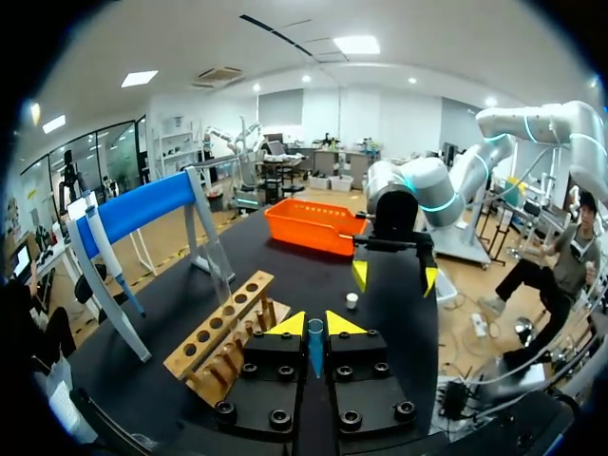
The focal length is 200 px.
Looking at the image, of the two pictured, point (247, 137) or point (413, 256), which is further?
point (247, 137)

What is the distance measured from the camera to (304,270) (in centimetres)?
50.1

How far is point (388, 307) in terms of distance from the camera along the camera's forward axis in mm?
392

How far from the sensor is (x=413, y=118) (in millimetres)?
3867

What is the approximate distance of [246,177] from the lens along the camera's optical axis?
2829mm

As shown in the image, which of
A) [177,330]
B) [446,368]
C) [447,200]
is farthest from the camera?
[446,368]

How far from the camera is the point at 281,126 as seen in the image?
5316 millimetres

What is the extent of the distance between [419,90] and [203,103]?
17.474ft

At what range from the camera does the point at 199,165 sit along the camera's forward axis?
2.769m

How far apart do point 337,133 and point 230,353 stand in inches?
216.46

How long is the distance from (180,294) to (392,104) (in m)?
5.389

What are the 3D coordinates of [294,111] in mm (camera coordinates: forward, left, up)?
(4951, 546, 3613)

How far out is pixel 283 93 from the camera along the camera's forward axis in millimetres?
4778

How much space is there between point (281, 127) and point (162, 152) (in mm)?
3467

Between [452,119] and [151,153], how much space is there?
7187 millimetres

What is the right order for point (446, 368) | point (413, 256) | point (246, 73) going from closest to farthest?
point (413, 256) → point (446, 368) → point (246, 73)

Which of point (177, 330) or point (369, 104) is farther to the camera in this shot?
point (369, 104)

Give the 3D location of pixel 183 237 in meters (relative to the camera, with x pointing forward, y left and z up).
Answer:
(2.164, 1.638, -0.001)

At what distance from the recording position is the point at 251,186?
2.813 meters

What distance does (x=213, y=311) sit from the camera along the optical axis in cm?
36.8

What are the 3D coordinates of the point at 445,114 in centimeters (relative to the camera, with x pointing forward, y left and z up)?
(349.4, -322.5, 304.3)

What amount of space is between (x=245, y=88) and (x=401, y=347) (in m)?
5.897

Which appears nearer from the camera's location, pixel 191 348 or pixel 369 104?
pixel 191 348
